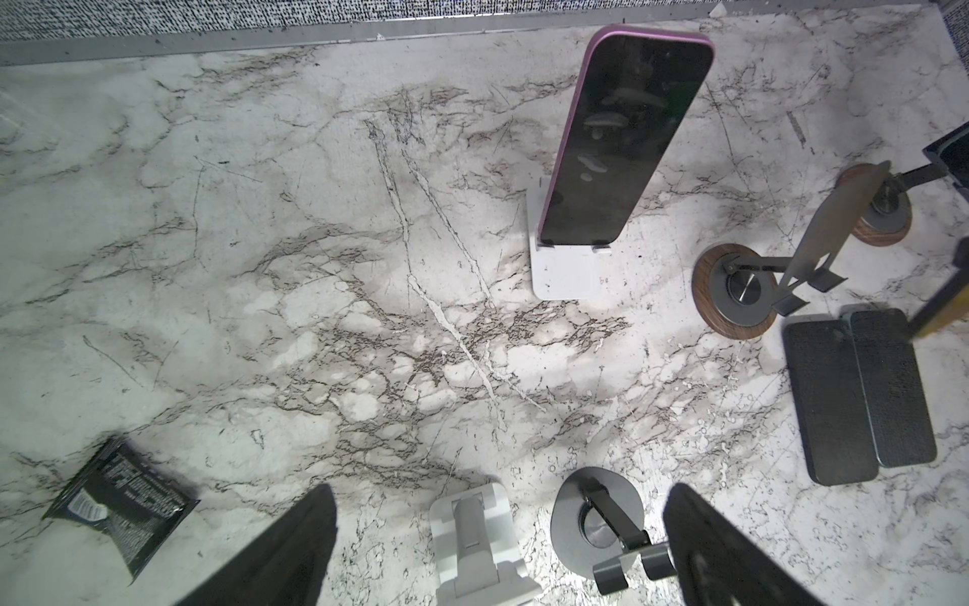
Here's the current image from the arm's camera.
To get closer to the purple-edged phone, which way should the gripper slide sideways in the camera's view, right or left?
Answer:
Right.
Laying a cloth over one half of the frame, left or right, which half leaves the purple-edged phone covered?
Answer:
Right.
